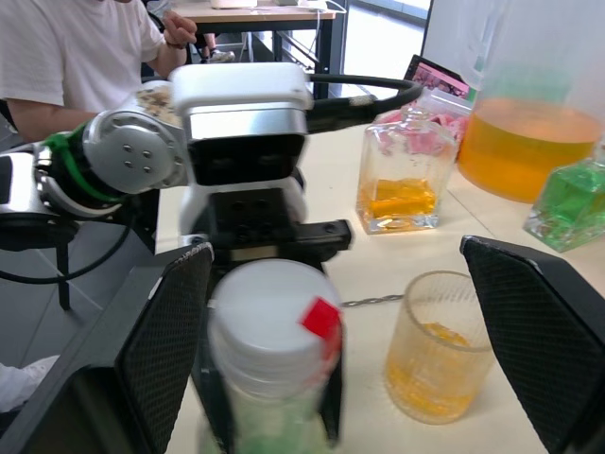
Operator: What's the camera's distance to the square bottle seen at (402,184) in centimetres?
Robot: 41.7 centimetres
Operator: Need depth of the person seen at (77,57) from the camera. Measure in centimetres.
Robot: 83.8 centimetres
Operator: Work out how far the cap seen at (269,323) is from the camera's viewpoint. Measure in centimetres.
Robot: 9.8 centimetres
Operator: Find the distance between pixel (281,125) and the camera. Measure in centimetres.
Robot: 12.1 centimetres
